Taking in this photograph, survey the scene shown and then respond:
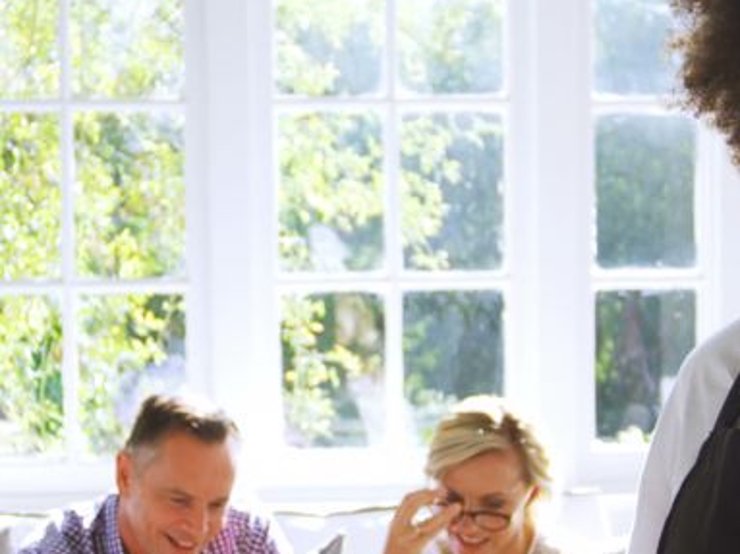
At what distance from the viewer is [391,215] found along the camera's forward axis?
4075 millimetres

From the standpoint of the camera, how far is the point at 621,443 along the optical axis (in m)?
4.19

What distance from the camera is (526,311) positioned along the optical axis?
412 centimetres

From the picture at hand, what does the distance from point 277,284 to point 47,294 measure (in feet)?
1.78

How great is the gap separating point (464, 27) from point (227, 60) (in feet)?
1.90

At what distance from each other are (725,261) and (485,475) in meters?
1.43

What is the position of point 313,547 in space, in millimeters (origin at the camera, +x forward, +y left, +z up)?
(3474, 115, -553)

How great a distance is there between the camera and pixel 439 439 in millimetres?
2991

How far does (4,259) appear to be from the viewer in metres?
4.00

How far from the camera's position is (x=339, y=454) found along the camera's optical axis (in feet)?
13.4

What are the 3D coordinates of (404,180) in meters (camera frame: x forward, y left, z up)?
(4.10, -0.08, 0.23)

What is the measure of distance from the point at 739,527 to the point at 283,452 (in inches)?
113

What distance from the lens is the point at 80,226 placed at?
401 cm

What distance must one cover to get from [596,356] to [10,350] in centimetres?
141

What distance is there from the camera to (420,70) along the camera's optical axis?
409 cm

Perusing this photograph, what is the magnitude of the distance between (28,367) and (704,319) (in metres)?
1.64

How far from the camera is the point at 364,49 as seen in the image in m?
4.06

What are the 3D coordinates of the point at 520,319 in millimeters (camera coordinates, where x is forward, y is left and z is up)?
(4125, -365, -103)
